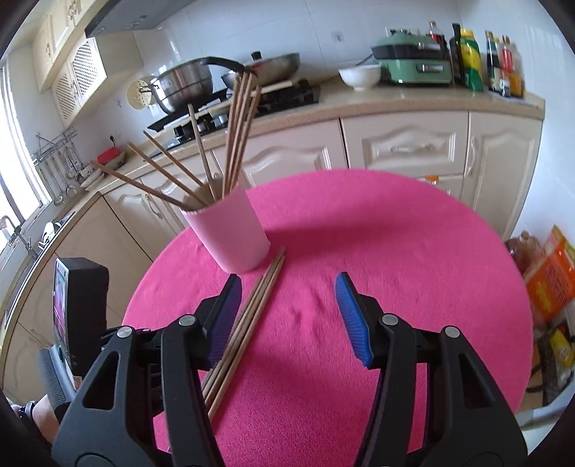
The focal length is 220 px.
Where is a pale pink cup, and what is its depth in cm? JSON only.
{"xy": [228, 227], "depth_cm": 23.9}
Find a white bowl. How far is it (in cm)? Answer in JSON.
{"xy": [364, 77], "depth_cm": 56.5}
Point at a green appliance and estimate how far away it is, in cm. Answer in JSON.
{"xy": [410, 59], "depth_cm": 45.9}
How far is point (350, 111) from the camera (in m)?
0.499
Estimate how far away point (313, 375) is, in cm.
16.0
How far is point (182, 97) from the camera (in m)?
0.712
